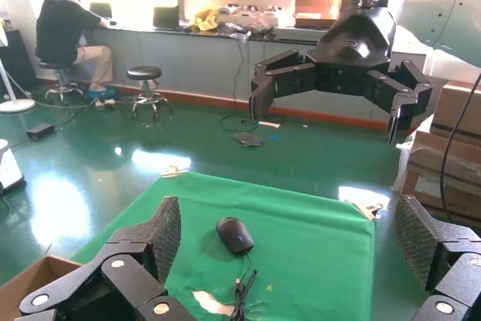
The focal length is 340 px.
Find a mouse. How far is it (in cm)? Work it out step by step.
Pixel: (232, 228)
Opposite edges: (223, 242), (246, 228)
Apparent size = √((246 − 223)² + (242 − 228)²) = 27 px
Actual size ≈ 5.8 cm
Distance = focal length × actual size / apparent size = 340 × 5.8 / 27 = 73.0 cm
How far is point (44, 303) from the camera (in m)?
0.089
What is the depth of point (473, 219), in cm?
204.8
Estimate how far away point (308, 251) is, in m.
0.733
